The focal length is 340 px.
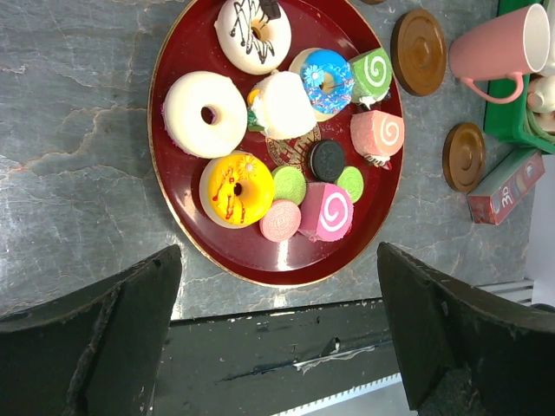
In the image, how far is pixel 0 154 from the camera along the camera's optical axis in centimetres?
22.6

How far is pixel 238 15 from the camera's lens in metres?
0.276

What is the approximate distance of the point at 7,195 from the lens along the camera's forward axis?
230 millimetres

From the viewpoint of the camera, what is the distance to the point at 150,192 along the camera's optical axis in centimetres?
28.3

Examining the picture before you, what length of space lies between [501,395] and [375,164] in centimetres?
35.7

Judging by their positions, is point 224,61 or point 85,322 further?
point 224,61

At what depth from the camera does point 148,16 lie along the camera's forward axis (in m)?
0.269

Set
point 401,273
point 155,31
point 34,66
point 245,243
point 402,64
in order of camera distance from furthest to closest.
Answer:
point 402,64 > point 245,243 > point 155,31 > point 34,66 > point 401,273

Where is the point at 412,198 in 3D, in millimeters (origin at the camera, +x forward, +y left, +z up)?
(482, -184, 16)

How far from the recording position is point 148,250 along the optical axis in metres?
0.286

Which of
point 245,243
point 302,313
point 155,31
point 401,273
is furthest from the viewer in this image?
point 302,313

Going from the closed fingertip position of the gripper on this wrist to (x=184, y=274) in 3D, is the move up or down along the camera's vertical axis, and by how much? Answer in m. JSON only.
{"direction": "down", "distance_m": 0.039}

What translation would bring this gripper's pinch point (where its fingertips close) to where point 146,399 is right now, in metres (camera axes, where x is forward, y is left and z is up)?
(-0.036, 0.044, -0.044)

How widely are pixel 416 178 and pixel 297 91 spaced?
10.17 inches

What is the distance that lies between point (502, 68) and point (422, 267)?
1.510 feet

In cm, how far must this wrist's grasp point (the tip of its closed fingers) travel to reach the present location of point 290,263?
22.1

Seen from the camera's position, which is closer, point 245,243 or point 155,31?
point 155,31

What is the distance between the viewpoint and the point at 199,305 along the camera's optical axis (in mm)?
316

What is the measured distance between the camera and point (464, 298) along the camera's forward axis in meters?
0.087

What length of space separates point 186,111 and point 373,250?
11.68 inches

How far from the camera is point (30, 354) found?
61 millimetres

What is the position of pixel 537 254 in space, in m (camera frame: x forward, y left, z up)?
(0.742, -0.562, -0.100)

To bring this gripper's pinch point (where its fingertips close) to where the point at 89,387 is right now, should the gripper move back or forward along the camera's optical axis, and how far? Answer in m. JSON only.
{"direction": "back", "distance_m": 0.070}

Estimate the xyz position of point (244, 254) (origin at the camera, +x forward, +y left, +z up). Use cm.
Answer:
(33.4, 3.7, -4.5)

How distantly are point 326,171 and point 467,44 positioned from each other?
0.310 m

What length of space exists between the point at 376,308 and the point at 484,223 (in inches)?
11.75

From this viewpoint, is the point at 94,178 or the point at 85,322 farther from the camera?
the point at 94,178
